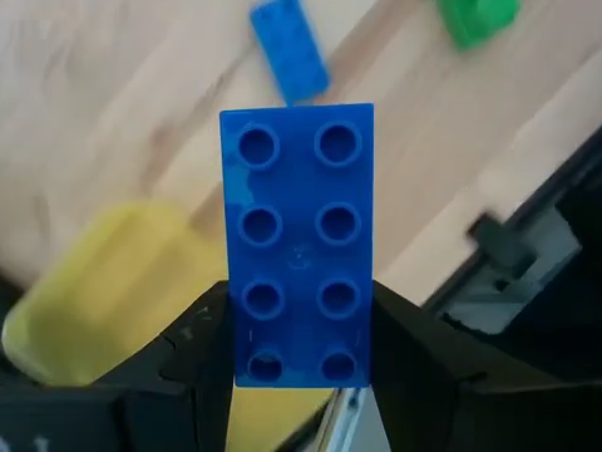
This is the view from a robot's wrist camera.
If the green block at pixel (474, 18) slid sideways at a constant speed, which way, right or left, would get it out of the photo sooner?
right
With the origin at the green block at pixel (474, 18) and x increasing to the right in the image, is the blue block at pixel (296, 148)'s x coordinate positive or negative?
negative
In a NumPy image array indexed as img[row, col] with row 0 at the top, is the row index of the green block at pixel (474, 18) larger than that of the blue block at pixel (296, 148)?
no
